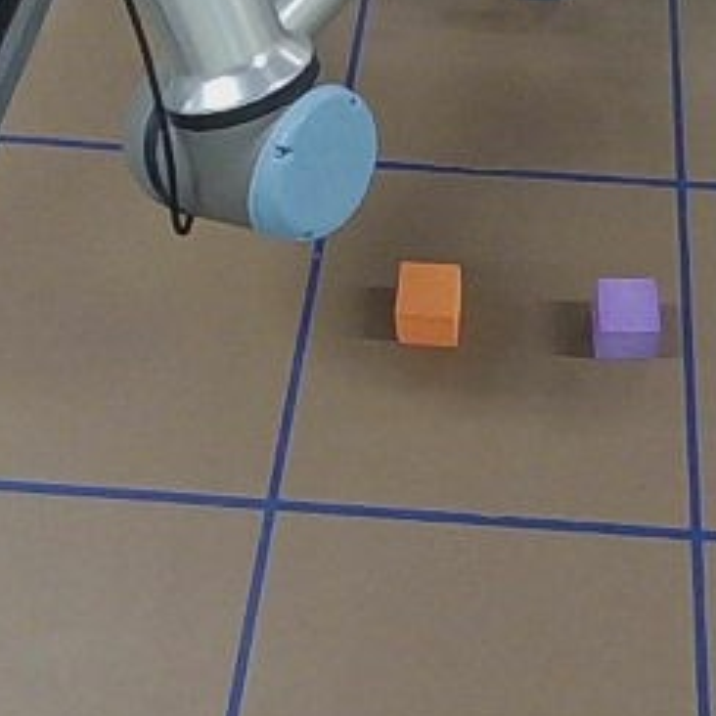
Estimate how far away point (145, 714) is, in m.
0.916
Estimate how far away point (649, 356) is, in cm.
110.4
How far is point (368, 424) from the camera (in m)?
1.063
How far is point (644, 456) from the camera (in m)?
1.049
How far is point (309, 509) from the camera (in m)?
1.016
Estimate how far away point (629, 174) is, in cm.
123.9
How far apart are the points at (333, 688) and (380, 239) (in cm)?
45.8
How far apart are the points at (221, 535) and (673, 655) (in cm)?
42.1
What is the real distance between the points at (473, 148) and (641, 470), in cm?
42.1
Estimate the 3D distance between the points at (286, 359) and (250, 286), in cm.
9.9
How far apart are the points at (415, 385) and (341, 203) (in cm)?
33.8
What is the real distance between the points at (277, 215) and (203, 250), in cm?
44.5
